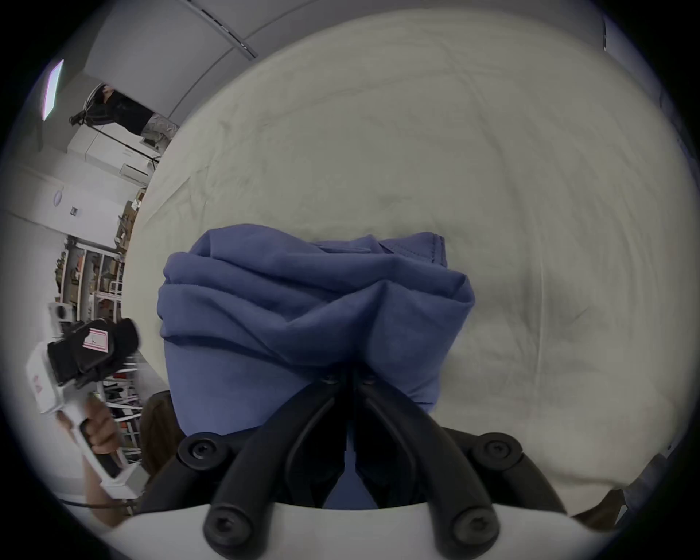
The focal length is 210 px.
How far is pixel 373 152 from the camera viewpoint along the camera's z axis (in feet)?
0.39

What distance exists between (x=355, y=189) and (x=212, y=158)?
10.47 inches

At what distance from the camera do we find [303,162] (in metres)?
0.14

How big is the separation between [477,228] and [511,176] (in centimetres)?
4.2

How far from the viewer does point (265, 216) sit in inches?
5.89

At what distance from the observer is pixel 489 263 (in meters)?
0.09

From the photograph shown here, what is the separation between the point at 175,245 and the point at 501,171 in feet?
1.22

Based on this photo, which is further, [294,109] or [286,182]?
[294,109]

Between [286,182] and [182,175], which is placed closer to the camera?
[286,182]

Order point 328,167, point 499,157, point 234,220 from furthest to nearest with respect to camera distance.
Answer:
point 234,220 > point 328,167 > point 499,157

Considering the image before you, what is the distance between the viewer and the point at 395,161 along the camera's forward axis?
0.11 metres

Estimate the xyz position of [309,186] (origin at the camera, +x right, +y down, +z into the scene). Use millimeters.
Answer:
(-28, -67, 136)

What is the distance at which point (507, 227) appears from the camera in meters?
0.08

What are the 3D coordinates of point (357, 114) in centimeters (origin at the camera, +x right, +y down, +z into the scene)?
(0.6, -13.3, 13.2)

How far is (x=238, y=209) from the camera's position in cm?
16.8

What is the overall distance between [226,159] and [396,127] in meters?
0.22

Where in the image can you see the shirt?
(310, 315)

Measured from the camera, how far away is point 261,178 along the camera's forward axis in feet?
0.53
